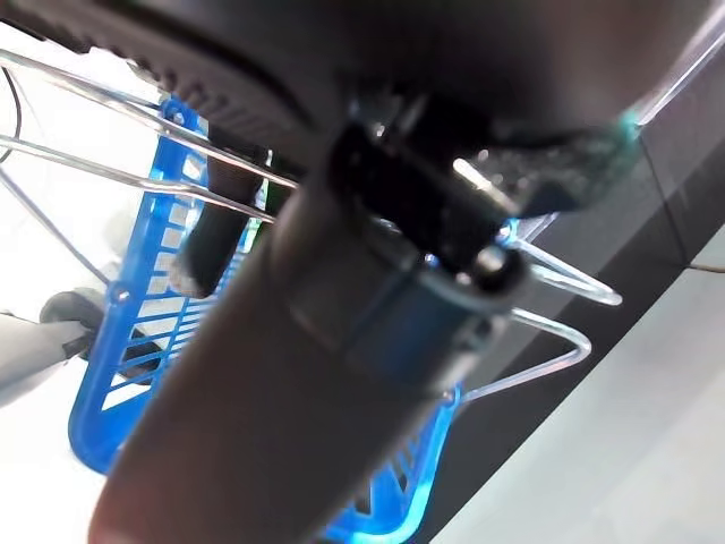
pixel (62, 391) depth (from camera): 49.2 cm
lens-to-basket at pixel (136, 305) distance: 22.2 cm
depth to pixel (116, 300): 21.2 cm
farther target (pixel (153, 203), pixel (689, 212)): pixel (689, 212)
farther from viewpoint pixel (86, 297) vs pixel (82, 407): pixel (86, 297)
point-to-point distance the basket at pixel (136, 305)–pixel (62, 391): 42.6 cm
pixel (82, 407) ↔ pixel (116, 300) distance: 8.6 cm
